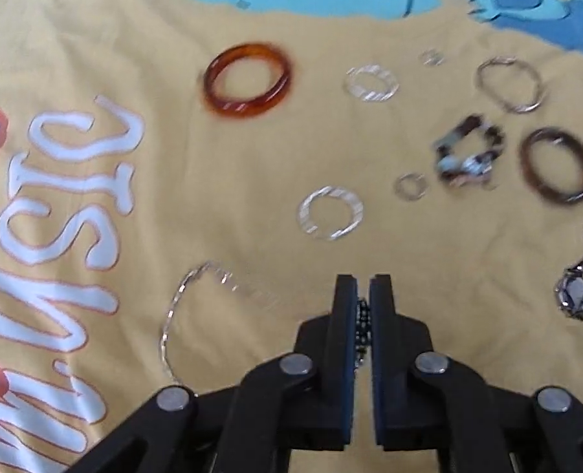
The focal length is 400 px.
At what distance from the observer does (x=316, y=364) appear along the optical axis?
0.264 ft

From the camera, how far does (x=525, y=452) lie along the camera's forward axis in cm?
5.8

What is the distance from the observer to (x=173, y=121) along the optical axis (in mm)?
288

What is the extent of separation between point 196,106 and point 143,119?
4.4 centimetres

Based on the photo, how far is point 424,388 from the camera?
7.2cm

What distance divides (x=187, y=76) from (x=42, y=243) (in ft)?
0.584

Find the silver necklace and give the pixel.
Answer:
[175, 304]

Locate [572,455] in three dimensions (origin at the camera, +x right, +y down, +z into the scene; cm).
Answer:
(4.1, 3.8, 4.4)

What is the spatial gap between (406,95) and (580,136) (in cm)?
17.5

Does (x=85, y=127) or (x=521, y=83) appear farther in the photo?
(x=521, y=83)

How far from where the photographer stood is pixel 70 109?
0.926ft

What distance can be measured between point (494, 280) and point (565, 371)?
83 millimetres

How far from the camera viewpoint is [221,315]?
227 millimetres

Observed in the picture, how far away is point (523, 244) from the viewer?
0.249m

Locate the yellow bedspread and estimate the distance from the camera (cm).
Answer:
(45,57), 30.6 cm

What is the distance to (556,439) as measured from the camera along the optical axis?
4.9cm

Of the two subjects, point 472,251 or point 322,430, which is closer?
point 322,430

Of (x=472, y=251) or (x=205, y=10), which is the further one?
(x=205, y=10)

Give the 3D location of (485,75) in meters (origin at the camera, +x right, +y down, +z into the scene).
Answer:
(0.180, -0.149, 0.318)
